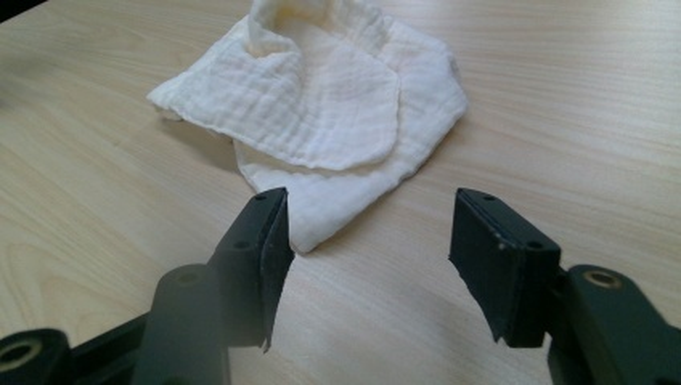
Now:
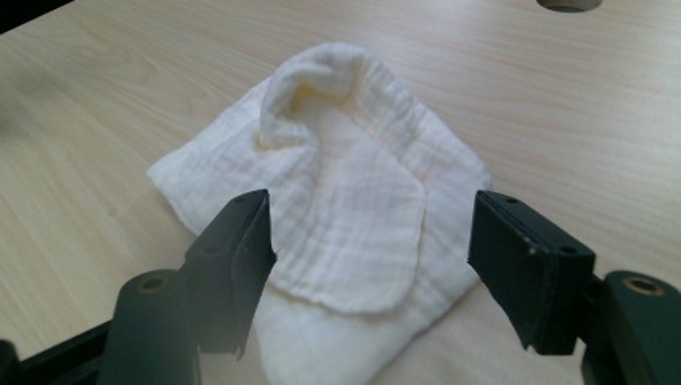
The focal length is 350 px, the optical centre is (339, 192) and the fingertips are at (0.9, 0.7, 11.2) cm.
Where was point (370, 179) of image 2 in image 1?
[350, 74]
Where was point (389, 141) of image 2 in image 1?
[364, 44]
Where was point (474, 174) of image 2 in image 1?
[438, 51]
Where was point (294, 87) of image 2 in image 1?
[276, 2]
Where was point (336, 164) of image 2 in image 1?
[319, 70]
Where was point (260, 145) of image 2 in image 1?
[251, 53]
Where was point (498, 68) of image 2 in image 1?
out of view
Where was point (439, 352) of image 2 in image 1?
[424, 190]
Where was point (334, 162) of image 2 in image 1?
[317, 69]
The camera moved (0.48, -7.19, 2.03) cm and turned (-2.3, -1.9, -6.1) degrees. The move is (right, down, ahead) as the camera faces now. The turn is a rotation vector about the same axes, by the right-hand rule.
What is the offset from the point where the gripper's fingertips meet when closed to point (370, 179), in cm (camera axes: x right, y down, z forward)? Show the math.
In image 1: (350, 74)
Lens distortion: small
Without the rotation = (350, 74) rotated by (2.3, 1.9, 6.1) degrees = (375, 60)
Disparity in y = 60 − 179 = -119 px
Pixels from centre = 60 − 192 = -132 px
Depth = (focal length × move down − pixels from centre × move ahead) ÷ disparity = (350 × (-7.19) − (-132) × 2.03) ÷ (-119) = (-2516.5 − (-267.96)) ÷ (-119) = -2248.54 ÷ (-119) = 18.9 cm
Right of the camera = (x − centre x) × depth ÷ focal length = (370 − 339) × 18.9 ÷ 350 = 1.7 cm
Down from the camera = (y − centre y) × depth ÷ focal length = (179 − 192) × 18.9 ÷ 350 = -0.7 cm
From the fingertips = (right, down, depth) − fingertips = (1.7, -0.7, 18.9) − (0.9, 0.7, 11.2) = (0.8, -1.4, 7.7) cm
If I closed now, would that point be between the fingertips? no
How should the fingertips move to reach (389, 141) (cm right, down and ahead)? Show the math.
In image 1: (364, 44)
Lens distortion: small
Without the rotation = (364, 44) rotated by (2.3, 1.9, 6.1) degrees = (393, 31)
Disparity in y = 31 − 141 = -110 px
Pixels from centre = 31 − 192 = -161 px
Depth = (focal length × move down − pixels from centre × move ahead) ÷ disparity = (350 × (-7.19) − (-161) × 2.03) ÷ (-110) = (-2516.5 − (-326.83)) ÷ (-110) = -2189.67 ÷ (-110) = 19.9 cm
Right of the camera = (x − centre x) × depth ÷ focal length = (389 − 339) × 19.9 ÷ 350 = 2.8 cm
Down from the camera = (y − centre y) × depth ÷ focal length = (141 − 192) × 19.9 ÷ 350 = -2.9 cm
From the fingertips = (right, down, depth) − fingertips = (2.8, -2.9, 19.9) − (0.9, 0.7, 11.2) = (1.9, -3.6, 8.7) cm
If I closed now, would that point be between the fingertips? no
